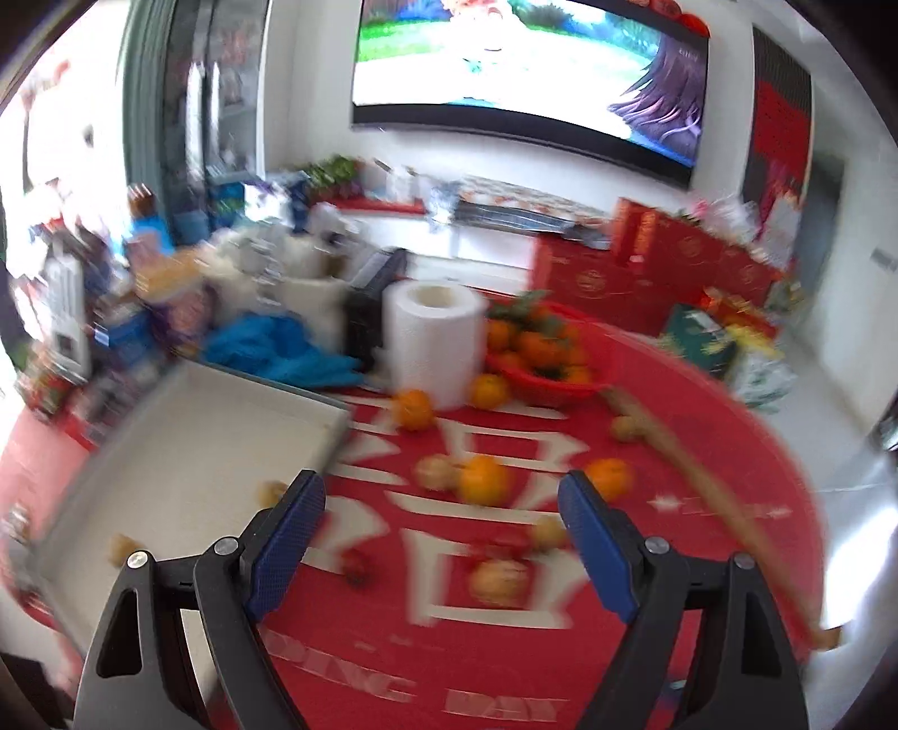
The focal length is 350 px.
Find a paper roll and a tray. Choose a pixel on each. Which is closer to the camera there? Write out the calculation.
Paper roll: pixel (435, 323), depth ≈ 26.2 cm
Tray: pixel (175, 480), depth ≈ 21.8 cm
Depths: 21.8 < 26.2
Closer: tray
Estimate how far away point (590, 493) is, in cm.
9.2
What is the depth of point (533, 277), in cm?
146.3
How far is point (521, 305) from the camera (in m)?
0.331
